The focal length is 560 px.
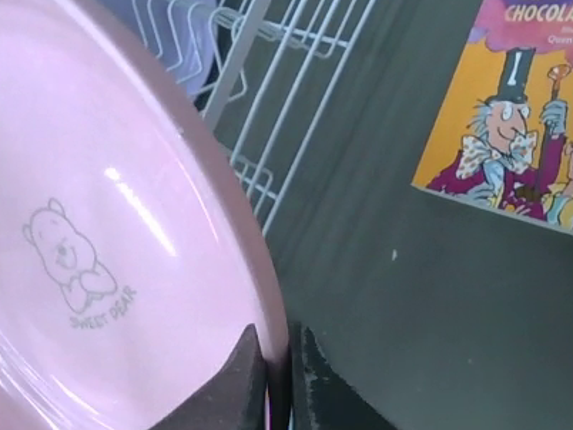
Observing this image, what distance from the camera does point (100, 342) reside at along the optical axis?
19.8 centimetres

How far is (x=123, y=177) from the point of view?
0.159m

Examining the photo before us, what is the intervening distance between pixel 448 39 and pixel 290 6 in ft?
0.491

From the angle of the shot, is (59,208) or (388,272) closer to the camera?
(59,208)

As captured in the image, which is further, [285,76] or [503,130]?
[285,76]

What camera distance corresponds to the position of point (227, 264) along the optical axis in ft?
0.482

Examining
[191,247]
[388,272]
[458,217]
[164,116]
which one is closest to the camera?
[164,116]

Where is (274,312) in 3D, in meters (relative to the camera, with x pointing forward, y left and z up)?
(0.119, 0.003, -0.021)

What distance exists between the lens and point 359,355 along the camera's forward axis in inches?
13.29

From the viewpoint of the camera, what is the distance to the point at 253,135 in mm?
449

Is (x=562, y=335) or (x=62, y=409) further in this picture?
(x=562, y=335)

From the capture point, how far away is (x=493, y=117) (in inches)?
11.82

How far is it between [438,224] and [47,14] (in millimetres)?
240

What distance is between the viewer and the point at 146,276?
0.564 feet

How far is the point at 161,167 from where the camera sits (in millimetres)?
147

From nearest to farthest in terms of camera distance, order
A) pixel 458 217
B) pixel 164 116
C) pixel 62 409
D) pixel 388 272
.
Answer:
pixel 164 116, pixel 62 409, pixel 458 217, pixel 388 272

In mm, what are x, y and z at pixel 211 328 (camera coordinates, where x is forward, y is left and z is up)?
(160, 22, -33)

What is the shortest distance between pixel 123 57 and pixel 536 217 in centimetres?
22.3

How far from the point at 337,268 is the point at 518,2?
0.186 m

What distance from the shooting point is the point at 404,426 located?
307 millimetres

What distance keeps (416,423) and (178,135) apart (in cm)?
25.0

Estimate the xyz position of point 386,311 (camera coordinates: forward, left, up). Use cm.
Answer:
(33.2, -6.1, -5.8)

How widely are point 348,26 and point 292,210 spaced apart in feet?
0.447
